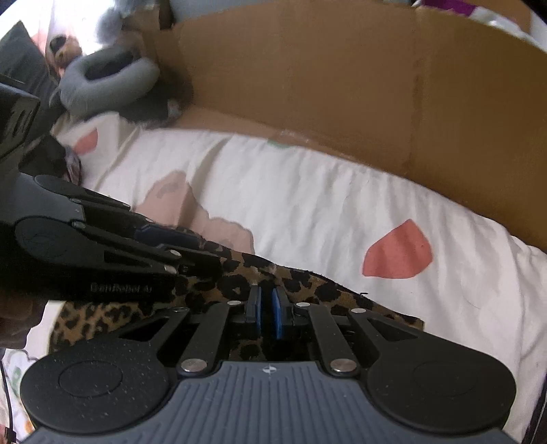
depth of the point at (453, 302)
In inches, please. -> 7
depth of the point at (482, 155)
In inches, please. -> 7
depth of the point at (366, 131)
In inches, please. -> 11
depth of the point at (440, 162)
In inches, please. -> 9
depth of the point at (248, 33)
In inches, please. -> 12
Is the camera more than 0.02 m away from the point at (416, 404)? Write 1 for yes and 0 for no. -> 1
